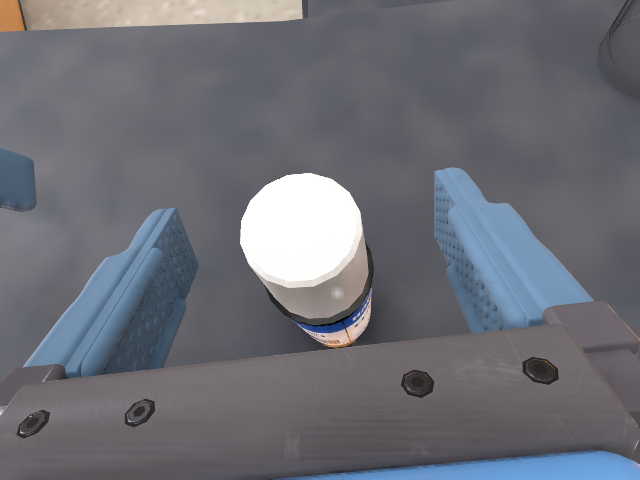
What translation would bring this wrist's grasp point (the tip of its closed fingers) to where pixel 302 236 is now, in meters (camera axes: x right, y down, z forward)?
(-0.001, 0.006, -0.040)

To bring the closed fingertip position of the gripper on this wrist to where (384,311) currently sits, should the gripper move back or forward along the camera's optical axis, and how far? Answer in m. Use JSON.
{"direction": "forward", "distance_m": 0.094}

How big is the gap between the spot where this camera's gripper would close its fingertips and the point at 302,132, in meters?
0.163

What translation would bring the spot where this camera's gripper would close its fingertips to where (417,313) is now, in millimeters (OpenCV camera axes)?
(64, 52, 91)

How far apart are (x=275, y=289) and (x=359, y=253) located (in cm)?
2.7

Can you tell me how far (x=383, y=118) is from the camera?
0.295m

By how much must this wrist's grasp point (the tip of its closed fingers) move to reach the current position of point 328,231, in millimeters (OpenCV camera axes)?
(7, 5, -40)

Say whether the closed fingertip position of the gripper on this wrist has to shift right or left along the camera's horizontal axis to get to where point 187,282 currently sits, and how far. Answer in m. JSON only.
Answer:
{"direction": "left", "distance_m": 0.045}

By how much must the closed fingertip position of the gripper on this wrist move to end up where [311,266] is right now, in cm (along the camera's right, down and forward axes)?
(0.2, 1.5, -4.3)

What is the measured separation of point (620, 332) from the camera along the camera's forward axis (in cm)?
7.1

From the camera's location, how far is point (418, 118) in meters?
0.291

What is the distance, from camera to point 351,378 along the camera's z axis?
62 millimetres

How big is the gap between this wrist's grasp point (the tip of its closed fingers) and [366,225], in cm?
12.0

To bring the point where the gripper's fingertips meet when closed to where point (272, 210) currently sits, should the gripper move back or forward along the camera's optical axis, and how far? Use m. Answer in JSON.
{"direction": "back", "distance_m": 0.036}

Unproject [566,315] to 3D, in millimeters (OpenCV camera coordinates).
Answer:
(47, 14, 76)

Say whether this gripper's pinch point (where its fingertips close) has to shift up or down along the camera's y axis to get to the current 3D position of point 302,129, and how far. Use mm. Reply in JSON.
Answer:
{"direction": "up", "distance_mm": 76}

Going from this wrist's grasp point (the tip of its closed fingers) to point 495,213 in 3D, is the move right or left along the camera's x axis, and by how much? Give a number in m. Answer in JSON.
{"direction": "right", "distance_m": 0.053}

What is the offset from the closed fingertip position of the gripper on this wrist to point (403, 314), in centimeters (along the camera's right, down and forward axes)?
(5.6, 5.3, 9.2)

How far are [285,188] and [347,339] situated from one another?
0.402 ft
